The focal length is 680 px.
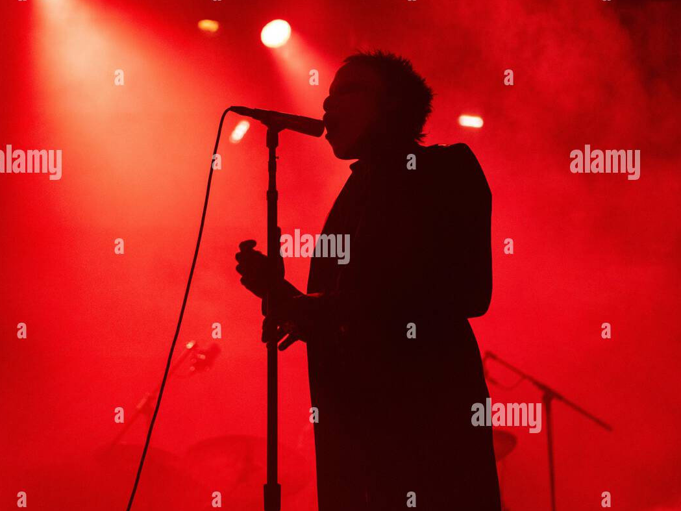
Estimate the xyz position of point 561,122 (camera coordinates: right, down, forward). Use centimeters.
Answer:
(126, -76, 397)

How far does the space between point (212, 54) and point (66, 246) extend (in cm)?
140

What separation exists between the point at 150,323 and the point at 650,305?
2.86 meters

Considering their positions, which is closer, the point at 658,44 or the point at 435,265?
the point at 435,265

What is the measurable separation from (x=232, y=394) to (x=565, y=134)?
2429 mm

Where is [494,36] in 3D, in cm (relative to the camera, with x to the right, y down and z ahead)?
(88, -126, 400)

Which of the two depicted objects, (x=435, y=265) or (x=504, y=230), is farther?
(x=504, y=230)

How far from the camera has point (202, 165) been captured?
13.3 ft

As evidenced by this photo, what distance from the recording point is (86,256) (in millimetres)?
3867

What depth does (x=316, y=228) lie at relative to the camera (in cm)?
408

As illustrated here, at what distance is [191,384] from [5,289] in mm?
1172

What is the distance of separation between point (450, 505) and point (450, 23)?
3164 mm

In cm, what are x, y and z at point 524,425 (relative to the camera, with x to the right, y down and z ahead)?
(102, 95, 380)

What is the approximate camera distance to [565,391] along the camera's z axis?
3.86 metres

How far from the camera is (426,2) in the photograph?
4.00 m

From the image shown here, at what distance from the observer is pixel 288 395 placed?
13.0 feet

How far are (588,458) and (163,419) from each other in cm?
240

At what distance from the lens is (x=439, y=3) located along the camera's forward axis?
13.2 feet

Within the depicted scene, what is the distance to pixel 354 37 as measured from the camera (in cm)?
399

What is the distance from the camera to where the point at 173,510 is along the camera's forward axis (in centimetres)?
358

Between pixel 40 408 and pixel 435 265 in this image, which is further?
pixel 40 408
